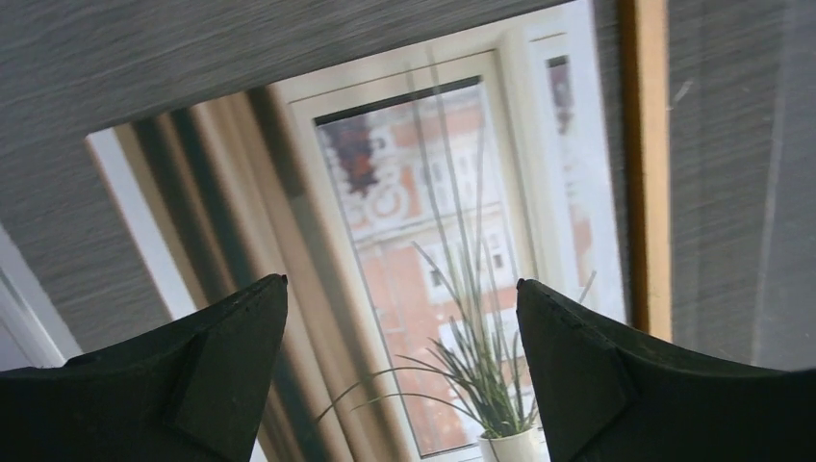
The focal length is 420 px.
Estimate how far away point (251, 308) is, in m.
0.114
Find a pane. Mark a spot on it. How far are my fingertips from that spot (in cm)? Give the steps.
Where the fingertips would meet: at (400, 283), depth ≈ 14.9 cm
Pane: at (383, 192), depth ≈ 25.8 cm
Ahead = object depth - fingertip depth = 25.8 - 14.9 = 10.9 cm
Right of the fingertips ≈ -1.2 cm
Down from the fingertips ≈ -4.4 cm
Total distance = √(ahead² + right² + down²) = √(10.9² + (-1.2)² + (-4.4)²) = 11.8 cm
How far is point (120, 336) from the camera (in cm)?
28.4
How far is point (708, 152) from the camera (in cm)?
26.3
